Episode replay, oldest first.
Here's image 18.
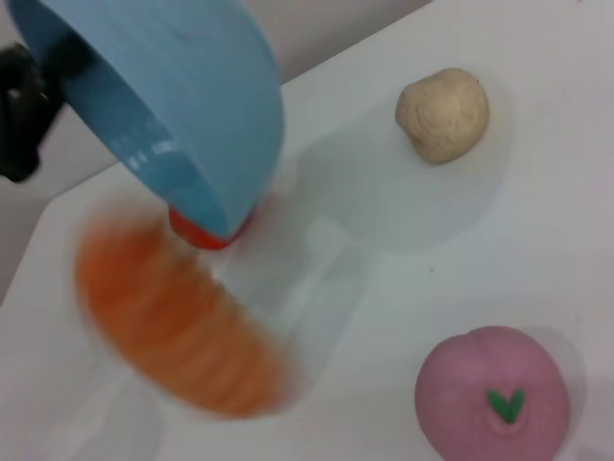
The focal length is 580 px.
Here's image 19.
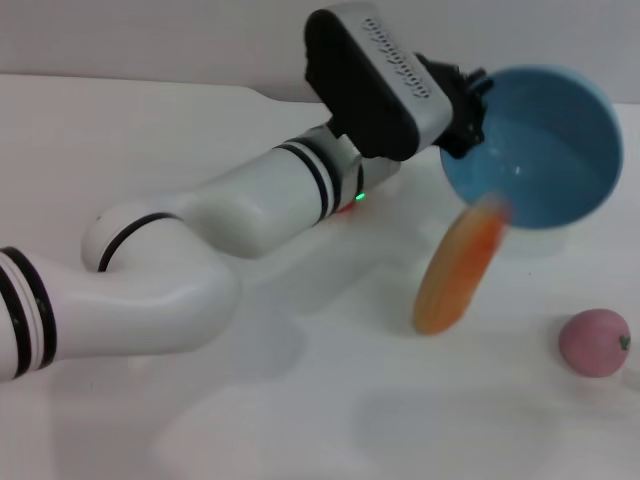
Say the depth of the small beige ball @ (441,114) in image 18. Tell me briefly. About 35.3 cm from the camera.
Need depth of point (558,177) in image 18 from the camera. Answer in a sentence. Its depth is about 31.9 cm.
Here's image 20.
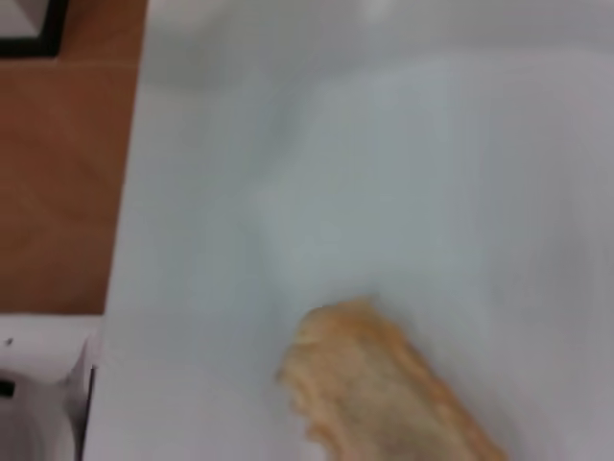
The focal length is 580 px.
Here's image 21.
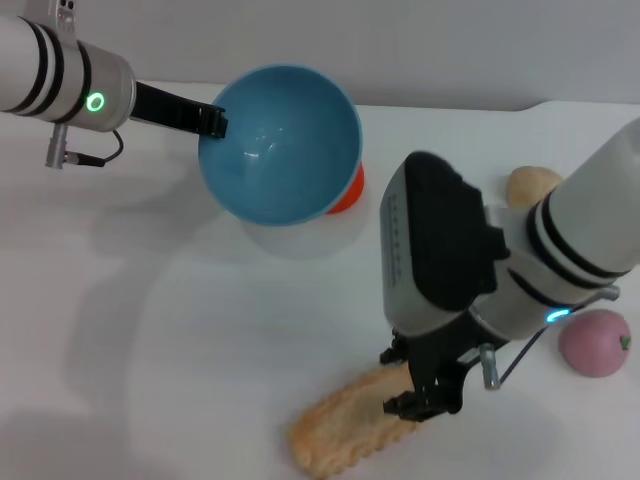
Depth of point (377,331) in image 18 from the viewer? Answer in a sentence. The camera is 35.1 cm from point (377,331) in image 18.
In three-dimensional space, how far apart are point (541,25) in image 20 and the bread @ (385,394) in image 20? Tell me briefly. Estimated: 24.0 cm.
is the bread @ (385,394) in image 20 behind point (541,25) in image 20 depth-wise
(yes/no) no
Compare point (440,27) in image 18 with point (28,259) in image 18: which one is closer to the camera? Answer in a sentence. Point (440,27) in image 18 is nearer the lens.
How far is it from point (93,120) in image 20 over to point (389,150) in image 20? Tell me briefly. Approximately 108.2 cm.
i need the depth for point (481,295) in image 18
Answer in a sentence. That's 31.5 cm.
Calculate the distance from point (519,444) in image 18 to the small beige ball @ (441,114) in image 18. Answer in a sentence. That's roughly 19.5 cm.
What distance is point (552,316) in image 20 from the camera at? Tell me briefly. Roughly 28.4 cm.
